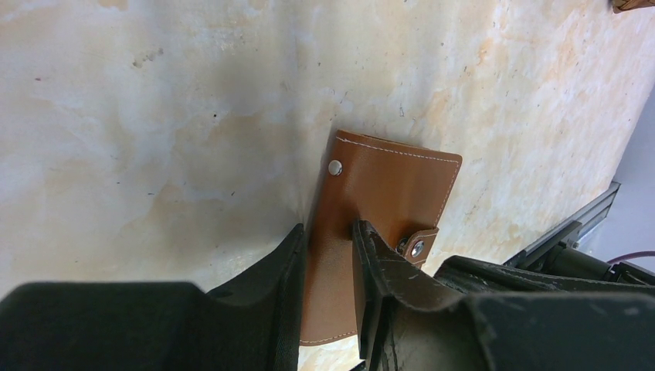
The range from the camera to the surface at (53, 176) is 88 millimetres.
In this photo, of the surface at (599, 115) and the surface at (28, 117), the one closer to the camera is the surface at (28, 117).
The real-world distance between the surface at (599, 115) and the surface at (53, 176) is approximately 497 millimetres.
